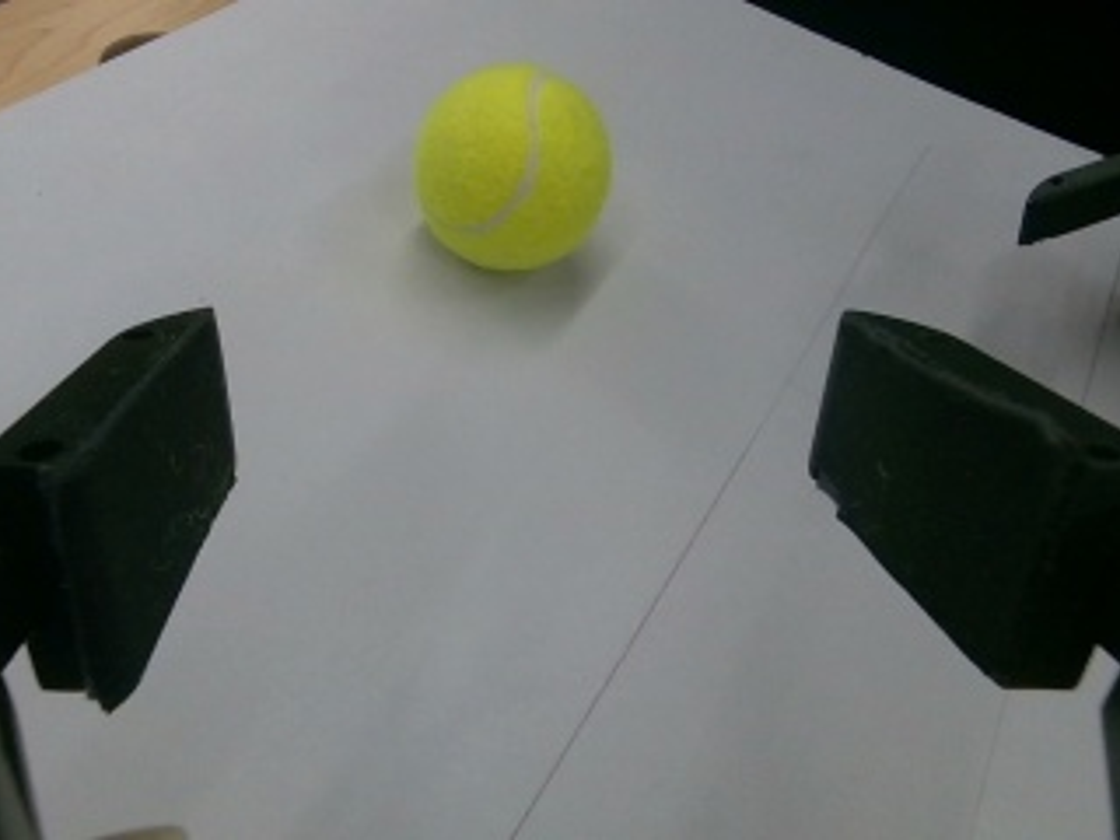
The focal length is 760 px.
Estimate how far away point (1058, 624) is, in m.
0.07
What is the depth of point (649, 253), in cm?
29.3
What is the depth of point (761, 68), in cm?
39.0
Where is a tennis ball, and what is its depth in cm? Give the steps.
Pixel: (516, 145)
Opposite edges: (512, 64), (512, 267)
Span in the image = 267 − 64 = 203 px
True span ≈ 6.3 cm
Distance = focal length × true span / span in the image = 760 × 6.3 / 203 = 23.6 cm
